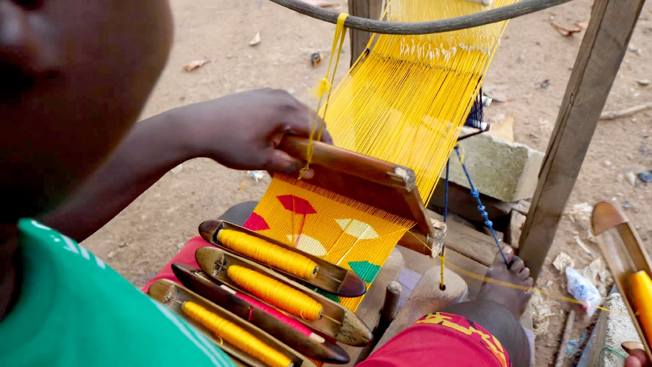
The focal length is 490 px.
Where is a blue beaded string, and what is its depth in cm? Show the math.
Location: (480, 206)
Edges: (455, 146), (508, 266)
Apparent span = sqrt((508 - 455)**2 + (266 - 146)**2) = 131 px
True span ~ 22.9 cm
Distance from the camera = focal length * true span / apparent span = 490 * 22.9 / 131 = 85.7 cm
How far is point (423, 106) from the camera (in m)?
0.732
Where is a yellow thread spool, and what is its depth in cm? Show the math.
Location: (268, 253)
Edges: (217, 234), (316, 272)
Apparent span = sqrt((316 - 217)**2 + (272 - 234)**2) = 106 px
True span ~ 13.9 cm
Distance from the camera = focal length * true span / apparent span = 490 * 13.9 / 106 = 64.3 cm
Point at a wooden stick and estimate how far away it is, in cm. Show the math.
Location: (384, 317)
Edges: (356, 364), (399, 283)
Apparent span = sqrt((399 - 356)**2 + (364 - 283)**2) = 92 px
True span ~ 15.6 cm
Distance from the camera = focal length * true span / apparent span = 490 * 15.6 / 92 = 83.1 cm
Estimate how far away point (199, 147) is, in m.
0.642
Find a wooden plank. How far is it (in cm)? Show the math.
Location: (363, 180)
Edges: (284, 138), (435, 232)
Apparent span = sqrt((435 - 284)**2 + (232 - 138)**2) = 178 px
True span ~ 22.3 cm
Distance from the camera = focal length * true span / apparent span = 490 * 22.3 / 178 = 61.4 cm
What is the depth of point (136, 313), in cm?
34.9
